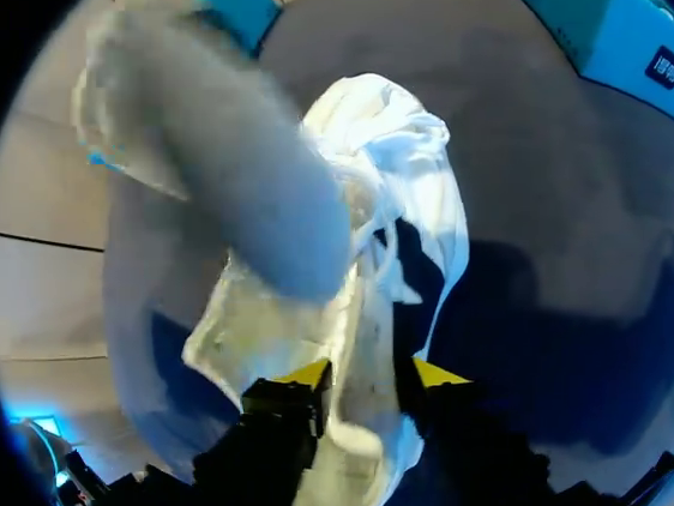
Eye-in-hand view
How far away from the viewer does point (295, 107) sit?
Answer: 227 mm from the camera.
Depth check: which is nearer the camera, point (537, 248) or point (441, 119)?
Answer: Point (537, 248) sits closer.
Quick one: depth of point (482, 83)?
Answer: Depth: 153 mm.
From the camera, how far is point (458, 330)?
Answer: About 144 mm.
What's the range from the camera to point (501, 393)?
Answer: Approximately 123 mm.
